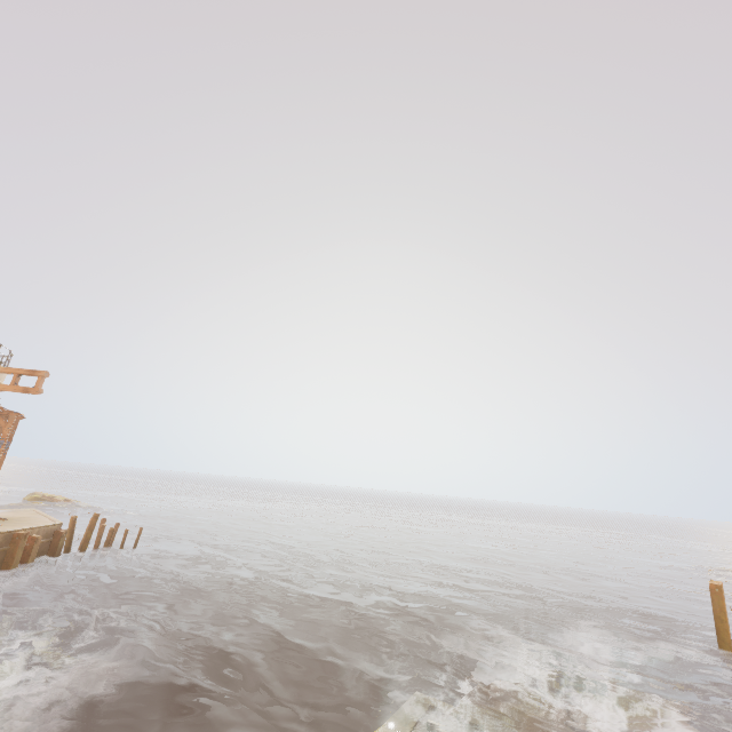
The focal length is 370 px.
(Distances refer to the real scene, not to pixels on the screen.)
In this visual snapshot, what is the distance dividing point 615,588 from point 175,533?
119 feet

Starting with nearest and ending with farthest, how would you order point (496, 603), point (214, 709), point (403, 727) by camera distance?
point (403, 727)
point (214, 709)
point (496, 603)

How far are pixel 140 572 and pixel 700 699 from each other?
24560 millimetres

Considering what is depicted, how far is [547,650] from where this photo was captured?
14516 mm

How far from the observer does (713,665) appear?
14.5 m

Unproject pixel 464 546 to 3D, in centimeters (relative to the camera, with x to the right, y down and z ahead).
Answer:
(1148, 2090, 4247)

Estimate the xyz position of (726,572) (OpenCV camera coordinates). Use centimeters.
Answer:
(3457, 1978, 3506)

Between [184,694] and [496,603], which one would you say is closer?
[184,694]

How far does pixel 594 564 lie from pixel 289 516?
41.5 meters

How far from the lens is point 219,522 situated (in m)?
43.8

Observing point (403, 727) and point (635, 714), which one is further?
point (635, 714)

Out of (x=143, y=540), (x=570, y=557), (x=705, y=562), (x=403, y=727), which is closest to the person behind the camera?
(x=403, y=727)

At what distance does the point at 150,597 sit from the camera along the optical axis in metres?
16.3

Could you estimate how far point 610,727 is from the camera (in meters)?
8.76

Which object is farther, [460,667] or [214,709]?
[460,667]

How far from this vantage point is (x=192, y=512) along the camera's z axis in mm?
50938

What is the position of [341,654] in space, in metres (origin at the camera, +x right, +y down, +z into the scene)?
(-0.84, 9.88, 12.52)

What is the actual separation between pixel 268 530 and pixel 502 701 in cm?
3608

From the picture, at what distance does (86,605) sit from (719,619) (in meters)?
24.1

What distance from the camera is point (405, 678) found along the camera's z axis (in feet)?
37.1

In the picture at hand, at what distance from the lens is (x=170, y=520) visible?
41094mm

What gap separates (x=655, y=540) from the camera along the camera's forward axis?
79000 millimetres

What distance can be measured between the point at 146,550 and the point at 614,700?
2710 centimetres
